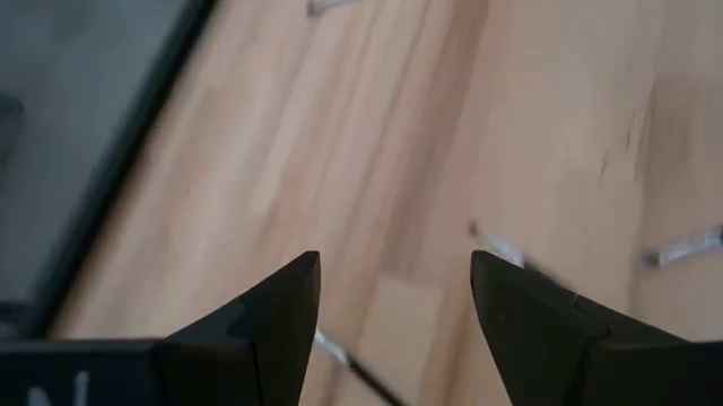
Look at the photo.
**Question:** how far is the brush at (345,360) off the gripper line vertically in the hand cam
(in inches) Tell me briefly.
**Answer:** About 4.3 inches down.

**Question:** Can you confirm the brush at (345,360) lies to the right of the end effector?
**Answer:** No

**Question:** What depth does the camera see the brush at (345,360) at? (in inches) Tell me briefly.
**Answer:** Somewhere near 8.8 inches.

